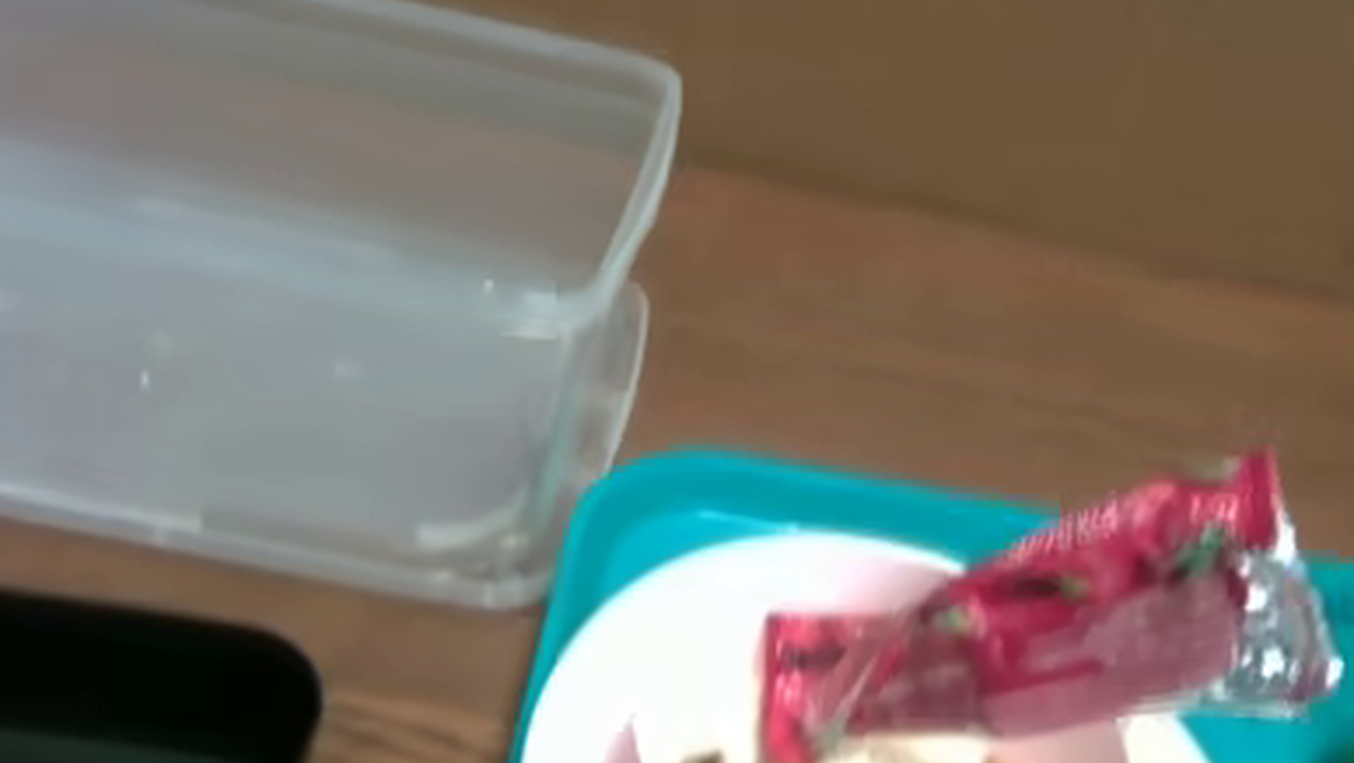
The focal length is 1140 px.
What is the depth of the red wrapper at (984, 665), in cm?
26.3
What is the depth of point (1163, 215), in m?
0.61
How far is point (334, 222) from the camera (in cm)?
45.6
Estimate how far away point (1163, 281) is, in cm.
60.1
